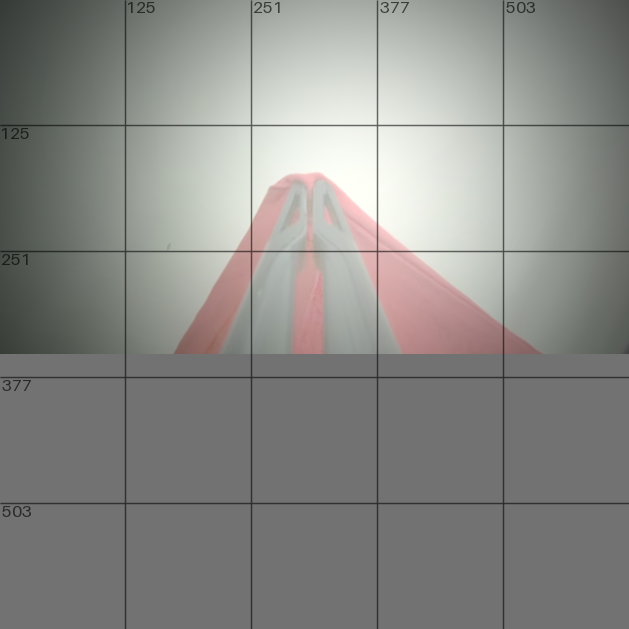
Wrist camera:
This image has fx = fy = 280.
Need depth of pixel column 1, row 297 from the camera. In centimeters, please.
26.9 cm
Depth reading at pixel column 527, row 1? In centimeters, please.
48.7 cm
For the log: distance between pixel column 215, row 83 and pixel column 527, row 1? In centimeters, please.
55.8 cm
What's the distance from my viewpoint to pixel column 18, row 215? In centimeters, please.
26.5 cm
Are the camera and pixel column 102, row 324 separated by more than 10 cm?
yes
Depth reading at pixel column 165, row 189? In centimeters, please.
31.8 cm
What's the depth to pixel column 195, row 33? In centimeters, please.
30.0 cm
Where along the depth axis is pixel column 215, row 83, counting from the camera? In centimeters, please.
31.7 cm
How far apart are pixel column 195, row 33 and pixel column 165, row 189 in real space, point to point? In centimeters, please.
17.8 cm
